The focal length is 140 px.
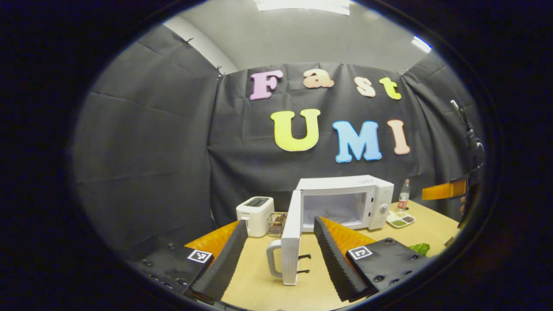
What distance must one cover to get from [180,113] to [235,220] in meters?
0.989

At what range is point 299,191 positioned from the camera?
1.740 feet

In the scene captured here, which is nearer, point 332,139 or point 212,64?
point 332,139

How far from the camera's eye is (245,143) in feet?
3.137

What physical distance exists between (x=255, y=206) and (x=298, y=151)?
0.491m

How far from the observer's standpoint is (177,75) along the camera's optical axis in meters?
0.635

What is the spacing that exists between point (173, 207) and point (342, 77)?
166.4 cm

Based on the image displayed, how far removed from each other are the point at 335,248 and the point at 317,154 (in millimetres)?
854

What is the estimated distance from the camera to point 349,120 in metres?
0.882

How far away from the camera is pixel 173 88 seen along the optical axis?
62.7 centimetres

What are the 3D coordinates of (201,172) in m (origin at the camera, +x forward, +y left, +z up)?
(0.879, 0.533, -0.120)

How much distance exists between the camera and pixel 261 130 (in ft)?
3.153

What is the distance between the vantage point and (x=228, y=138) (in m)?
0.974

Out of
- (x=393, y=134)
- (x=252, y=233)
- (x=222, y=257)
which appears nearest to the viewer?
(x=222, y=257)

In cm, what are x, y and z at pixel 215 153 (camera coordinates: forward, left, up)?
(96.6, 45.8, 4.0)

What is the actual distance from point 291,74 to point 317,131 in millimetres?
667

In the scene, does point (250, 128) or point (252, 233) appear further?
point (250, 128)

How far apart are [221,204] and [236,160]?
0.424 m

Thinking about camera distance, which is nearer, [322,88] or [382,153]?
[382,153]

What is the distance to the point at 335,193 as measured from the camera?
19.98 inches

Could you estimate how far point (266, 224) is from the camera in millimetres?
588

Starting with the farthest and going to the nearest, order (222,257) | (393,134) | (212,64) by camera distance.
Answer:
(212,64), (393,134), (222,257)

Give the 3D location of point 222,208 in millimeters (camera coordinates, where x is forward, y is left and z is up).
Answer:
(968, 428, -454)
